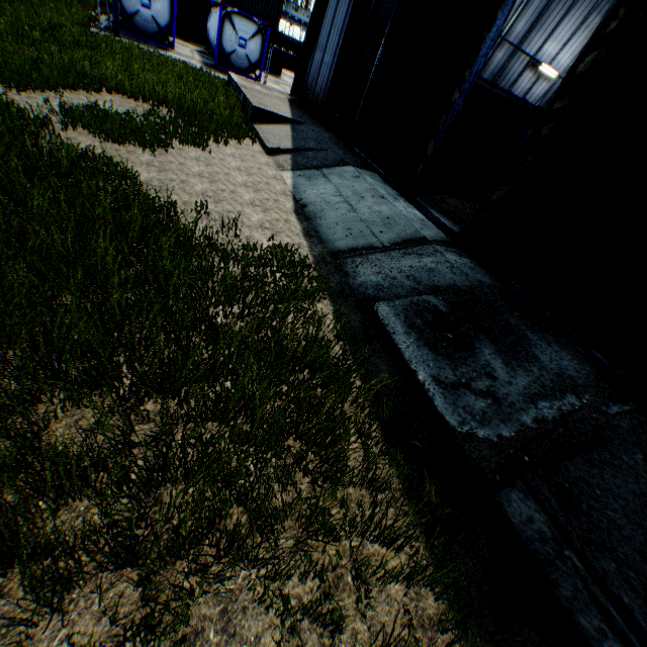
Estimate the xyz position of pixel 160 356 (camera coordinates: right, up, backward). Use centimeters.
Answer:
(-147, -30, -291)

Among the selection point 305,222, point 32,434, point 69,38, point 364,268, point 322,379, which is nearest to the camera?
point 32,434

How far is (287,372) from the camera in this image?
339 cm

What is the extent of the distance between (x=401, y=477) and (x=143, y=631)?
2.27 m

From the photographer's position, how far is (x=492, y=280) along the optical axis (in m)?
6.46

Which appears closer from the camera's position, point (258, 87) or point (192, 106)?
point (192, 106)

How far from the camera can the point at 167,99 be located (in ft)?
32.8

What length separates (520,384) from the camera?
4.34m

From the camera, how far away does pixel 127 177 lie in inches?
220

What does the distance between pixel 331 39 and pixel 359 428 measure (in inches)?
665

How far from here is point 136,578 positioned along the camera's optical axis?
206 cm

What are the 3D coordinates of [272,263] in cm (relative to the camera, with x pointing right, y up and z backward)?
(-82, 96, -517)

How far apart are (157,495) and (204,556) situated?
22.2 inches

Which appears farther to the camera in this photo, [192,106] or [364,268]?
[192,106]

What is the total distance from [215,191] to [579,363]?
7.33 m

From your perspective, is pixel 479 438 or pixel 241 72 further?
pixel 241 72

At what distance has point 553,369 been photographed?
463cm

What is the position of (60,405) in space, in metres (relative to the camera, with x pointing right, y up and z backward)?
(-2.18, -0.68, -2.67)

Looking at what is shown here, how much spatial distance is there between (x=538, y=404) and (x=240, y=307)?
407cm

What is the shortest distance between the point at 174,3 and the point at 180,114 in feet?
47.6

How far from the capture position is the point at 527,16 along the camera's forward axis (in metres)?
16.9

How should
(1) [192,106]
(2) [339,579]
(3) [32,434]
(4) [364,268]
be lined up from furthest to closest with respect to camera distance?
(1) [192,106], (4) [364,268], (2) [339,579], (3) [32,434]

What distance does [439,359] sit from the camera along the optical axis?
450 cm
